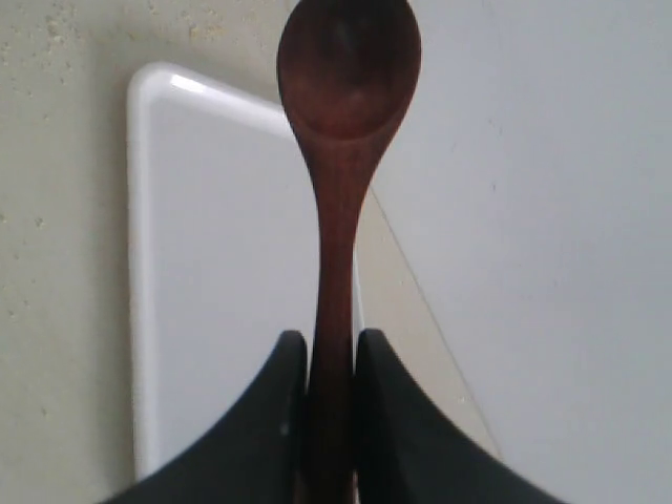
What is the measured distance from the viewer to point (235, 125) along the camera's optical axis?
13.74 inches

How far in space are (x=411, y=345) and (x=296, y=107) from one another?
401 millimetres

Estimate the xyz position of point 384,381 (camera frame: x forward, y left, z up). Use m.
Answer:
(0.094, -0.009, -0.027)

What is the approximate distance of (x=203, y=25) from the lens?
0.34 metres

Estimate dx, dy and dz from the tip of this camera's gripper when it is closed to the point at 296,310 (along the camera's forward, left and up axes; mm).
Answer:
(241, 26, -24)

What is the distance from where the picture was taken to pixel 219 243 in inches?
12.51

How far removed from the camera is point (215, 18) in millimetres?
356

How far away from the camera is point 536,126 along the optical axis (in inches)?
15.19

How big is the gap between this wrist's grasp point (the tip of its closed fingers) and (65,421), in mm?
168

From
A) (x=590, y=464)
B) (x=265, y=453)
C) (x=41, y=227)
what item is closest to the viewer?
(x=265, y=453)

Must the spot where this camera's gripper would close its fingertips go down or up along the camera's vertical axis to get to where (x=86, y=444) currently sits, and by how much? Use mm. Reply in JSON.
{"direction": "down", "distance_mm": 64}

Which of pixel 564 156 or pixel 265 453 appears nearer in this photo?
pixel 265 453

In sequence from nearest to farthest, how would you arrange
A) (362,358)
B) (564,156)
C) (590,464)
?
(362,358) < (564,156) < (590,464)

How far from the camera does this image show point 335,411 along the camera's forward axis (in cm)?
9.7

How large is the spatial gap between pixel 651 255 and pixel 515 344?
152mm

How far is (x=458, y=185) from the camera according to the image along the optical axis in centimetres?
43.8

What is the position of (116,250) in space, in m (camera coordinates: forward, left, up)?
(0.264, 0.111, -0.010)

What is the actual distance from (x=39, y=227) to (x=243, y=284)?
0.12m

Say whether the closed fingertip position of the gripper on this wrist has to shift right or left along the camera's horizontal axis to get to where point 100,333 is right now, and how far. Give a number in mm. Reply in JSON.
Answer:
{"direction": "left", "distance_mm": 111}

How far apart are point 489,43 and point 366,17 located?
0.30 meters

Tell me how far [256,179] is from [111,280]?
0.417ft

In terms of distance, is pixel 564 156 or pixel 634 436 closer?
pixel 564 156

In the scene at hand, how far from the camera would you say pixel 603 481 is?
1.764ft

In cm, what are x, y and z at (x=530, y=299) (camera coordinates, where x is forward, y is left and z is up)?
(46.3, -17.5, -6.2)

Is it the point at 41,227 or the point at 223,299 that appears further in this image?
the point at 223,299

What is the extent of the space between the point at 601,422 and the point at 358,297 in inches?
11.12

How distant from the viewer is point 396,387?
0.09m
